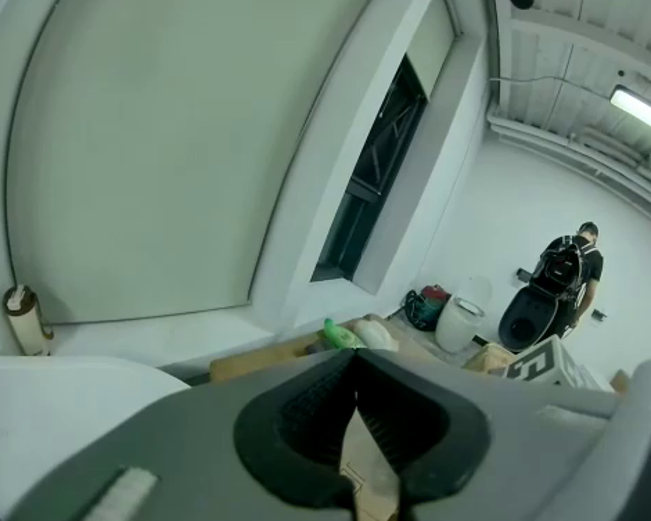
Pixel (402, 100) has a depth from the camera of 1.14 meters.
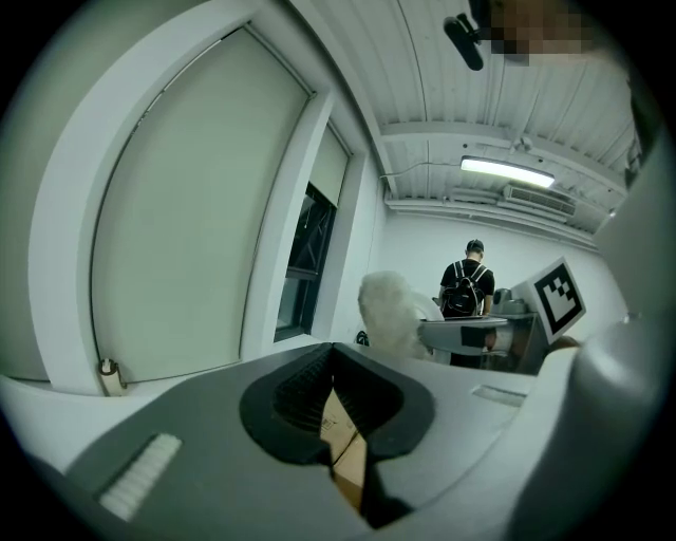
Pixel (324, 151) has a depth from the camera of 1.30 meters.
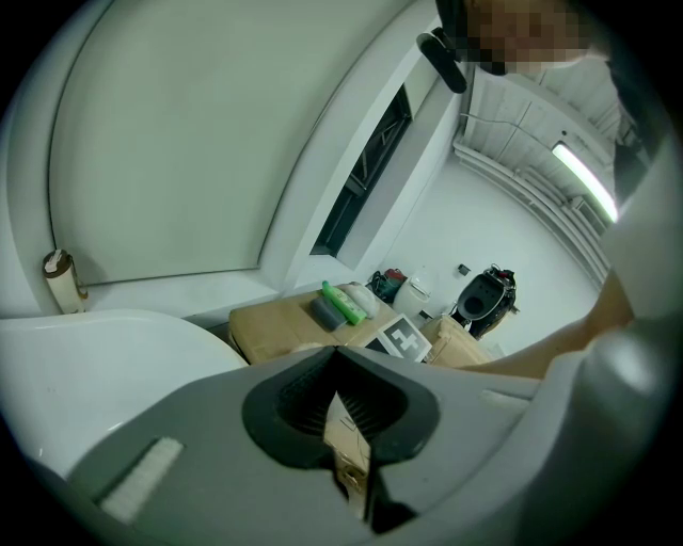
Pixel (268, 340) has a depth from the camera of 0.36 meters.
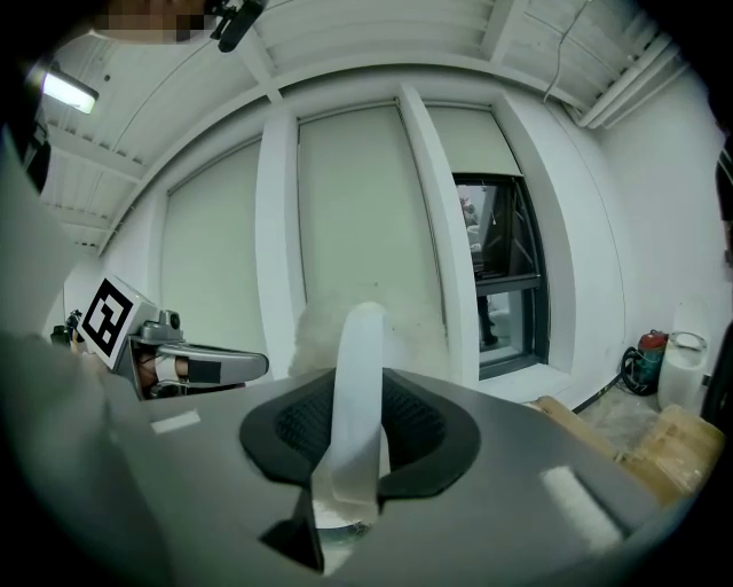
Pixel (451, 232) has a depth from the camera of 0.74 meters.
